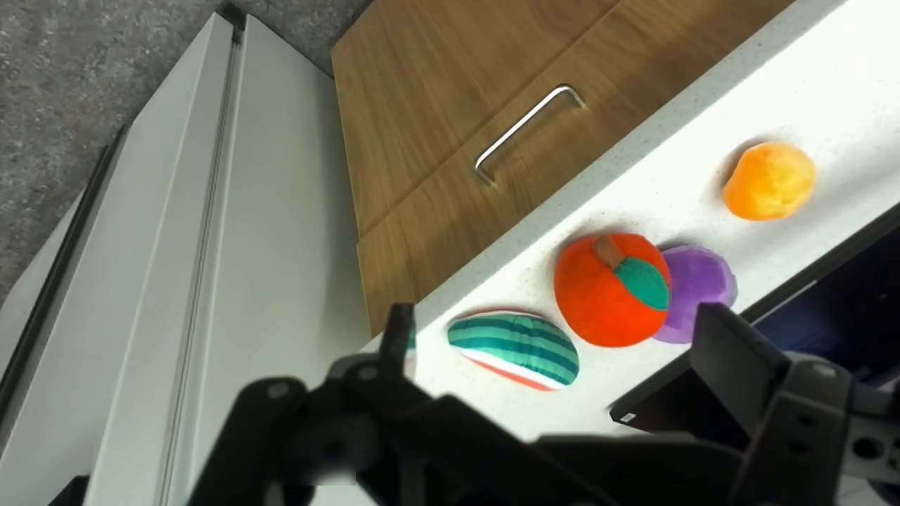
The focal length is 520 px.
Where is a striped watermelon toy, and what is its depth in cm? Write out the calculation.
Location: (513, 344)
Endpoints: (456, 320), (579, 369)
Size in the image = sqrt((579 - 456)**2 + (369 - 320)**2) = 132 px
Physical size ~ 10.5 cm
Distance = focal length * physical size / size in the image = 520 * 10.5 / 132 = 41.4 cm
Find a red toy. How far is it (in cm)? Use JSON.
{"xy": [598, 294], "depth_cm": 34.2}
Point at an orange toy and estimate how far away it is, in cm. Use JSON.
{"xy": [770, 181], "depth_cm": 33.3}
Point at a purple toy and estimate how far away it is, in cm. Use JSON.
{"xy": [699, 288], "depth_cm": 37.0}
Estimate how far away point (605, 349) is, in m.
0.470
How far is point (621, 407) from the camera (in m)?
0.537
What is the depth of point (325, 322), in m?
0.587
